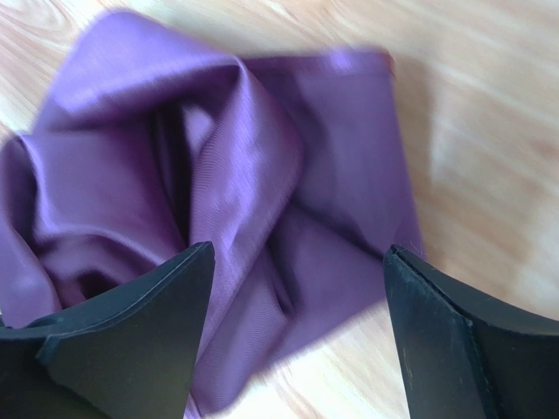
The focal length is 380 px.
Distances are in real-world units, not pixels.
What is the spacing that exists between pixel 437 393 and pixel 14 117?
0.382m

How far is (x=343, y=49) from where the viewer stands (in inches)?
6.51

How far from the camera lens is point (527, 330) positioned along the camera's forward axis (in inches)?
2.41

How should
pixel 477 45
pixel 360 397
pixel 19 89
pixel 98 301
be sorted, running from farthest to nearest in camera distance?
pixel 19 89
pixel 360 397
pixel 477 45
pixel 98 301

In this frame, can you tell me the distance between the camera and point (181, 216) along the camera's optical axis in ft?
0.670

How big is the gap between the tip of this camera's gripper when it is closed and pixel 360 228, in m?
0.038

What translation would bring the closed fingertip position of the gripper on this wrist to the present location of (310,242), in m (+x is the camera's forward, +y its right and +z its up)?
(0.032, 0.008, 0.000)

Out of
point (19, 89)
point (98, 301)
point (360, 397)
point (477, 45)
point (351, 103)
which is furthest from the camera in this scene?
point (19, 89)

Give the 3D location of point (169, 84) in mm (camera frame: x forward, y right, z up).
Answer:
(171, -49, 57)

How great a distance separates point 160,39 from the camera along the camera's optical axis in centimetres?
17.3

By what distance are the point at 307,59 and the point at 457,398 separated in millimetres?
146

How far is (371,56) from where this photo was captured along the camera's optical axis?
0.159 metres

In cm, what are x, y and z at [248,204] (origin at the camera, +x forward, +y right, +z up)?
(16.4, -1.3, 0.2)

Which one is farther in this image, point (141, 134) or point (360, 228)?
point (141, 134)

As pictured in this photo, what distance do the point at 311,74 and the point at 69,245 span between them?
13.7cm

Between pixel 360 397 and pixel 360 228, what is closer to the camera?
pixel 360 228

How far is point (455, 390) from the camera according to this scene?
0.079m

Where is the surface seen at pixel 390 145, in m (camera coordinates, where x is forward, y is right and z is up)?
(0.160, 0.048, 0.028)

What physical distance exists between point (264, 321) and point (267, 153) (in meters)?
0.084

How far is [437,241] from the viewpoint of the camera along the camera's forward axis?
16.0 centimetres

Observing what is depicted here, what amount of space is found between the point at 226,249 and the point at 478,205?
10.9 centimetres

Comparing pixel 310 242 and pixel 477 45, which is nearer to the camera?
pixel 477 45

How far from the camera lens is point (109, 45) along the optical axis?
183 millimetres

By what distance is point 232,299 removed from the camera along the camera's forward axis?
0.584 feet

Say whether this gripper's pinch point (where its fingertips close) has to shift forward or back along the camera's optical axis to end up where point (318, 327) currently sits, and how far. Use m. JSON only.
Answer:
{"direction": "forward", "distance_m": 0.035}

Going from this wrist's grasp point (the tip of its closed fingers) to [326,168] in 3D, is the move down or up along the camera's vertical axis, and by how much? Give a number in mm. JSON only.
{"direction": "up", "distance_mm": 36}

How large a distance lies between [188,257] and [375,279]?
0.088m
